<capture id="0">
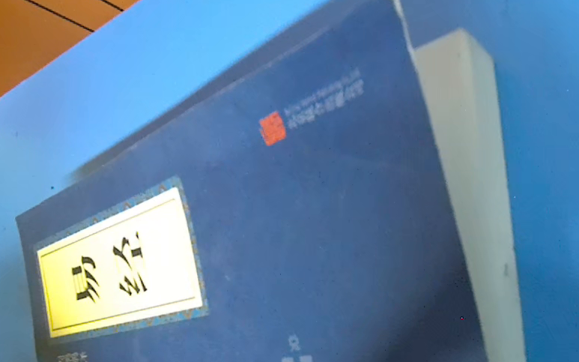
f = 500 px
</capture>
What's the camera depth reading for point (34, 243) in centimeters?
19.2 centimetres
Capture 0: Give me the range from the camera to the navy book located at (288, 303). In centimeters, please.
11.0 centimetres
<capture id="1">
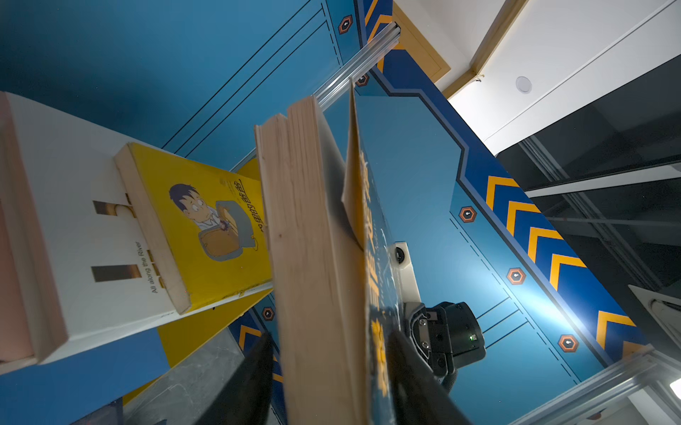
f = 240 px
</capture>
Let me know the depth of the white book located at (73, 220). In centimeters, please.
15.1 centimetres
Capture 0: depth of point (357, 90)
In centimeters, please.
10.4 centimetres
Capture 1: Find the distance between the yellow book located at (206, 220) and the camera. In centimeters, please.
23.7 centimetres
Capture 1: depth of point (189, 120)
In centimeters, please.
54.0 centimetres
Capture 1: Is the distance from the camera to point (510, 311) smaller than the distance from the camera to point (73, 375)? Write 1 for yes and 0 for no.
0
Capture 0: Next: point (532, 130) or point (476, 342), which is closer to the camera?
point (476, 342)
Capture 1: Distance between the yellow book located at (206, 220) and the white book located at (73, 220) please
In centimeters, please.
9.4 centimetres
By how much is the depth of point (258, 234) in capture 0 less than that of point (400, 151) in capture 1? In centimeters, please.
60.1 centimetres
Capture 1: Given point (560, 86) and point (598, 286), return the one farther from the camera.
point (560, 86)
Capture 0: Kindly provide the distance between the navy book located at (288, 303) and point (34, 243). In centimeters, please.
11.6 centimetres
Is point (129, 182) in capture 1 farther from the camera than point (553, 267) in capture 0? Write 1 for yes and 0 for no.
1
